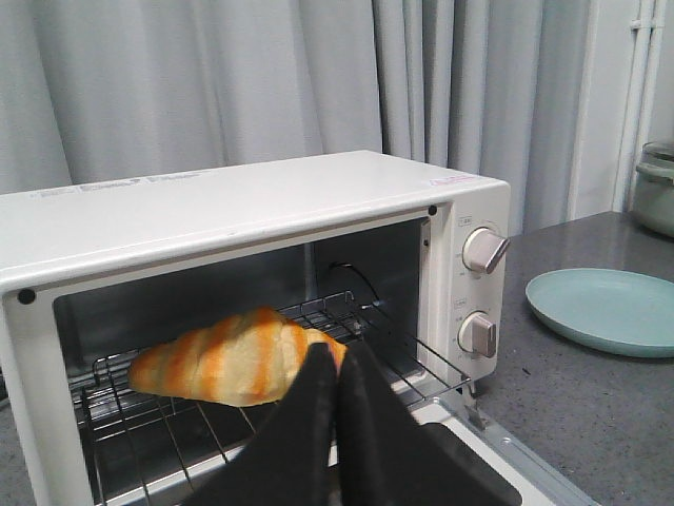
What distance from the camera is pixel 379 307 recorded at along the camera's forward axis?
1.532 ft

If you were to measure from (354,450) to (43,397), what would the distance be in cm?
26.1

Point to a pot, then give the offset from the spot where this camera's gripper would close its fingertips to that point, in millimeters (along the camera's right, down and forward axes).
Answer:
(655,190), offset (500, -99, 707)

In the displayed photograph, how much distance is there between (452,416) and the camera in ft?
1.300

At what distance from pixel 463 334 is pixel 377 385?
34.7cm

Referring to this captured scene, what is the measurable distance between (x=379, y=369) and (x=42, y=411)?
25.3 cm

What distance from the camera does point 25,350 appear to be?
26.4 centimetres

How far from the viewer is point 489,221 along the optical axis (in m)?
0.404

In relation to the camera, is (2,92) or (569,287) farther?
(569,287)

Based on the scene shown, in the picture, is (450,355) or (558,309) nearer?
(450,355)

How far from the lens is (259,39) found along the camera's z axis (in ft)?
2.001

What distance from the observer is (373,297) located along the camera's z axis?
1.561 ft

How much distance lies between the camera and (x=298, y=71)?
63.3 cm

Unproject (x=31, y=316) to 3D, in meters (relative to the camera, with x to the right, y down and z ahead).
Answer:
(-0.153, 0.042, 0.261)

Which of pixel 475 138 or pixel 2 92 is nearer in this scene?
pixel 2 92

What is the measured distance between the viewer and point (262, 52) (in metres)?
0.615

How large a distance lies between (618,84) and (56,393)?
0.971 metres

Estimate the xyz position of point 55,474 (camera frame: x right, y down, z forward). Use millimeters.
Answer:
(-156, 134, 289)
